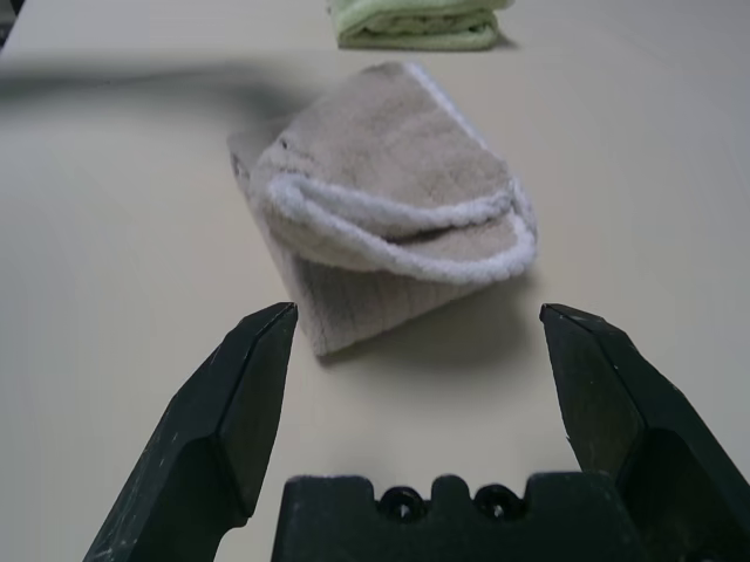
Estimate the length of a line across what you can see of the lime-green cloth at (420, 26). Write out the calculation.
Actual size ≈ 15.0 cm
Edge pixels: (333, 26), (498, 26)
Size in pixels = 498 - 333 = 165 px
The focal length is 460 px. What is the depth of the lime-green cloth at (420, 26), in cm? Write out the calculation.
Distance from the camera = focal length · actual size / size in pixels = 460 · 15.0 / 165 = 41.8 cm
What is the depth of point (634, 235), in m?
0.269
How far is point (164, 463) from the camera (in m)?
0.073
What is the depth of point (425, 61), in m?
0.398
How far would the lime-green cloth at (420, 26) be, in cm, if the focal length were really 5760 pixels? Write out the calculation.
Distance from the camera = focal length · actual size / size in pixels = 5760 · 15.0 / 165 = 523.6 cm
